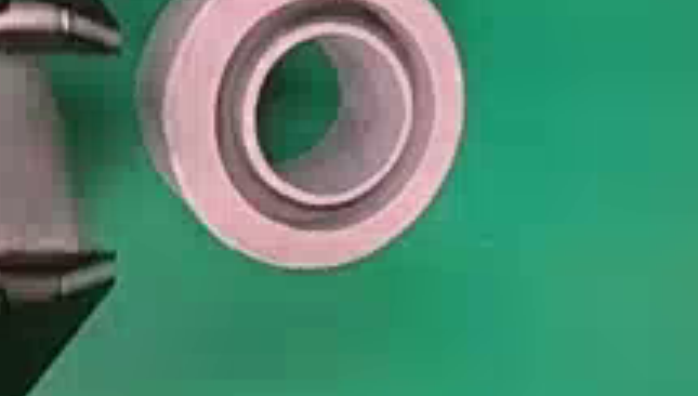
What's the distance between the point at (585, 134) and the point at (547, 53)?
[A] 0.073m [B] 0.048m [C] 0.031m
B
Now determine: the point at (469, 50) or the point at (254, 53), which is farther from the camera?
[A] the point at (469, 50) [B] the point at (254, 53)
A
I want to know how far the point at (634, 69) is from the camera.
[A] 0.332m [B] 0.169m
A
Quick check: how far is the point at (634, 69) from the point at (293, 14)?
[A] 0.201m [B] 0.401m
A
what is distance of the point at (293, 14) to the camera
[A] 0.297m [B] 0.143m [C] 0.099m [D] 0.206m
D
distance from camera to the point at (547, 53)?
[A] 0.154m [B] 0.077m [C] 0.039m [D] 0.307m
D
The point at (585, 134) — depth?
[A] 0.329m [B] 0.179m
A
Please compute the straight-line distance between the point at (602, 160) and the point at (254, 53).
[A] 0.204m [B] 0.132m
A
